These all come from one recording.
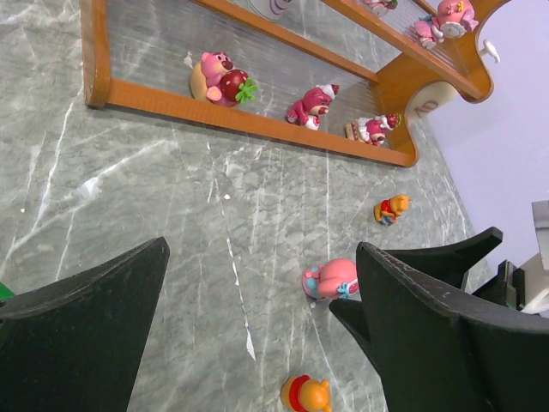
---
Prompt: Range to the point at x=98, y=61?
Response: about 25.5 cm

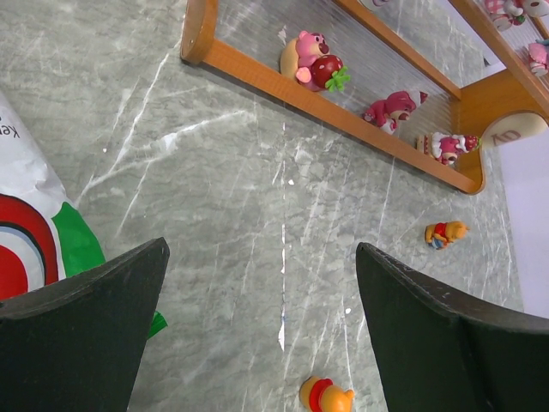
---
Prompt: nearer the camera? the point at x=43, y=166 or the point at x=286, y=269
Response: the point at x=43, y=166

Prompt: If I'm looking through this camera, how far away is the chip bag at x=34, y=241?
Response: about 13.4 cm

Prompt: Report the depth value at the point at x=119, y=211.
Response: about 22.4 cm

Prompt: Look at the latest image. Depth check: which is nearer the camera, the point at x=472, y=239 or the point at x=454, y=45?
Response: the point at x=472, y=239

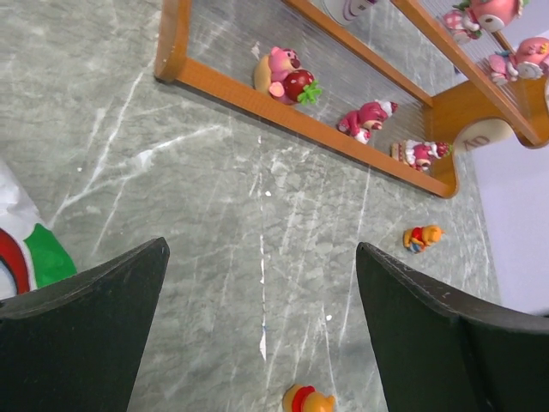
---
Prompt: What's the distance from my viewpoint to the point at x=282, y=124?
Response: about 33.9 cm

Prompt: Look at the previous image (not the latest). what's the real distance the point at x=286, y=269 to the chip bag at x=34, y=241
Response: about 20.4 cm

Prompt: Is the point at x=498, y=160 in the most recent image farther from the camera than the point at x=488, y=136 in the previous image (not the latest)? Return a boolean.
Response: true

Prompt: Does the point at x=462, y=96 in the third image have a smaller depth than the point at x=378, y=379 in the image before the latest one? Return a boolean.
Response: false

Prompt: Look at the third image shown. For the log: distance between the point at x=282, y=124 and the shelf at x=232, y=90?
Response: about 6.5 cm

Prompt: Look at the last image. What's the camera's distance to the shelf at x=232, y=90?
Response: about 29.9 cm

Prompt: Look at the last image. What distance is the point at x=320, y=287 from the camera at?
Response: about 34.9 cm

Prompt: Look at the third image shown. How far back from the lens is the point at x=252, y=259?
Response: about 30.3 cm

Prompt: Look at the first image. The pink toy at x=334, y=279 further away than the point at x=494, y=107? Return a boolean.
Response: false

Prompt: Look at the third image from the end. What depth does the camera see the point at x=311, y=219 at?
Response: about 39.7 cm

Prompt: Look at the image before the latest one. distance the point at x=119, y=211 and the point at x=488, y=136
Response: about 57.5 cm

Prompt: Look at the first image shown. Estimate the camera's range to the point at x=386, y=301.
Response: about 10.7 cm

